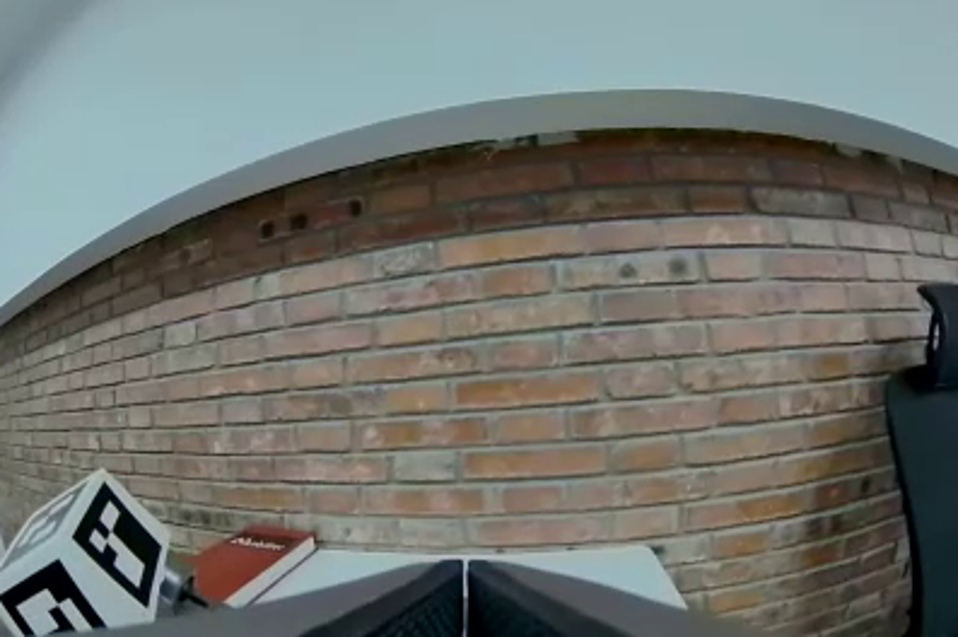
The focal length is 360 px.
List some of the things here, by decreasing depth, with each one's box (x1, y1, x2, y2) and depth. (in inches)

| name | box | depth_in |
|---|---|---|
| white table | [253, 545, 685, 608] | 18.0 |
| red book | [193, 526, 316, 606] | 17.8 |

